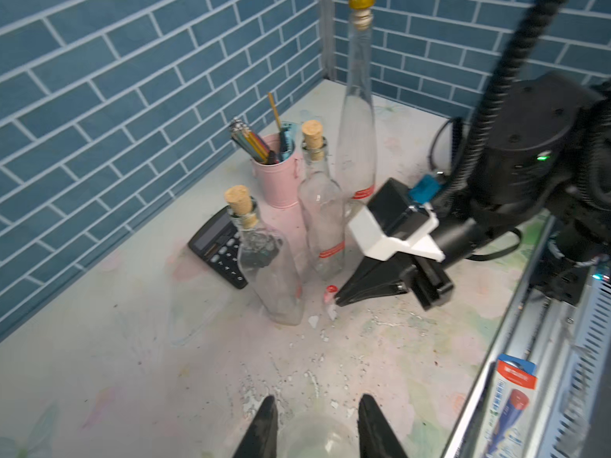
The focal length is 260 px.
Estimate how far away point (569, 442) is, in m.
0.342
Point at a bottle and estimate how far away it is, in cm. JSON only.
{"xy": [265, 259], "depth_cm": 30.4}
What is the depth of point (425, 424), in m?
0.371
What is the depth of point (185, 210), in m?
0.612
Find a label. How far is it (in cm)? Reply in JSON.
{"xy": [338, 247], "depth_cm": 43.5}
